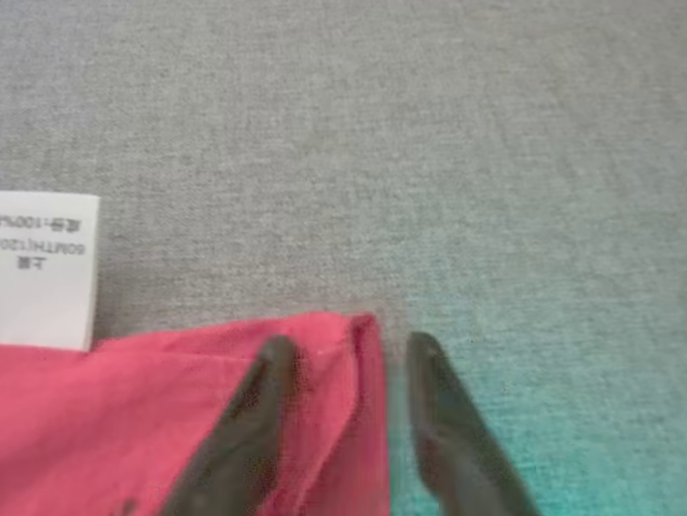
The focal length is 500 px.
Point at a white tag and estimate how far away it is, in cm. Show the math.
Location: (27, 271)
Opposite edges: (24, 345), (31, 192)
Apparent span = √((31 - 24)² + (345 - 192)²) = 153 px
Actual span ≈ 3.2 cm
Distance from the camera = focal length × actual span / apparent span = 500 × 3.2 / 153 = 10.5 cm
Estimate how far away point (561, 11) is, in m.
0.156
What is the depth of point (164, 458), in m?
0.098
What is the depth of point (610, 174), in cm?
12.7
